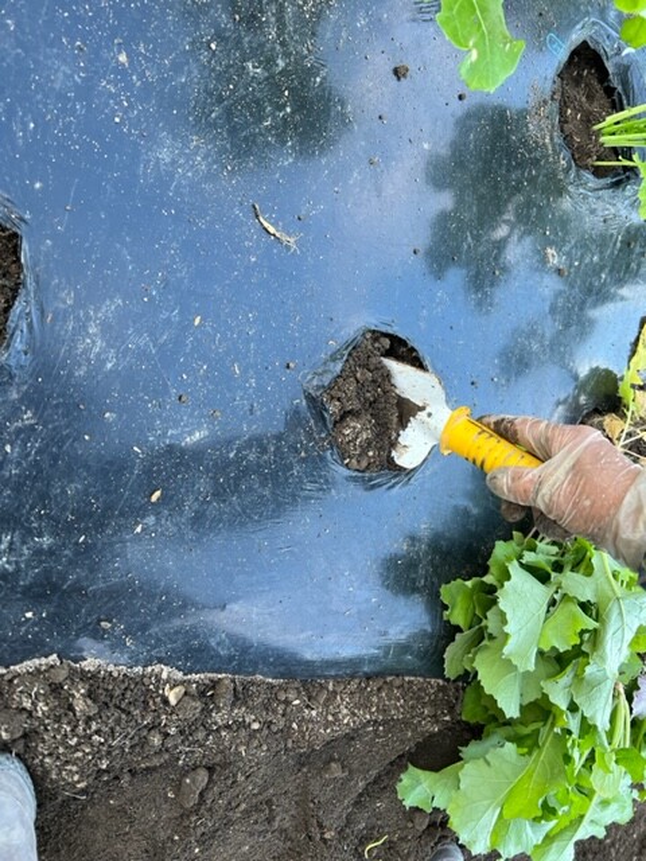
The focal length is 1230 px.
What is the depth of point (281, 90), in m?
0.950
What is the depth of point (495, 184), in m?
1.082
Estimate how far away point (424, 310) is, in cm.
105.4
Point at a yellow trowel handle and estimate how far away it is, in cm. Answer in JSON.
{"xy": [481, 444], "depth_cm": 98.3}
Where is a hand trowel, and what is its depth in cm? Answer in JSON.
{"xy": [444, 425], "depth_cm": 102.8}
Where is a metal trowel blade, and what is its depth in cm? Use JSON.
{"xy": [417, 412], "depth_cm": 103.5}
